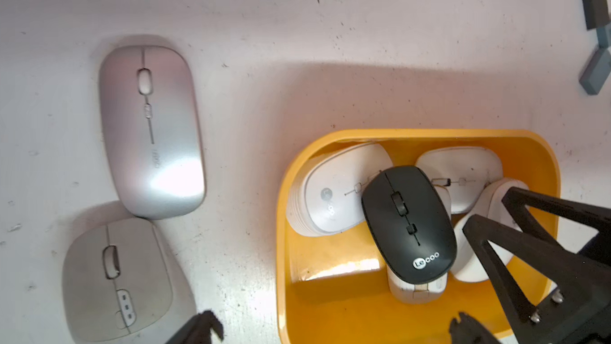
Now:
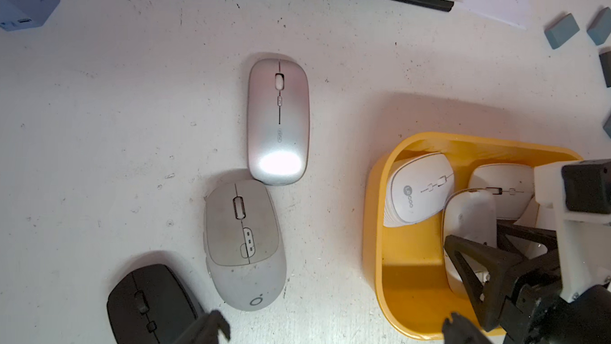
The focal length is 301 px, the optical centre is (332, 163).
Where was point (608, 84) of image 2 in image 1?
[588, 27]
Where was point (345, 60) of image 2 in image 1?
[247, 33]
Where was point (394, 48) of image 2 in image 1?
[316, 8]
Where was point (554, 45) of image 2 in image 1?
out of view
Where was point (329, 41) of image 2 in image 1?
[221, 6]
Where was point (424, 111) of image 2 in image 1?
[363, 89]
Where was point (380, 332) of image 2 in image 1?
out of view
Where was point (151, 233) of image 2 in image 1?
[5, 303]
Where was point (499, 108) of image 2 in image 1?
[458, 74]
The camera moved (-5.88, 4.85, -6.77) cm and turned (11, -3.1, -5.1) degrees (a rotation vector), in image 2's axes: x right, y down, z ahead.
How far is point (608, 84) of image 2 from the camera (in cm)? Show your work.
Same point in image 1: (588, 27)
Lens distortion: small, but non-square pixels can throw off triangulation
Estimated depth ≈ 40.2 cm
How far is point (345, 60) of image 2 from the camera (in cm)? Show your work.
Same point in image 1: (247, 33)
Lens distortion: small, but non-square pixels can throw off triangulation
Estimated depth ≈ 31.5 cm
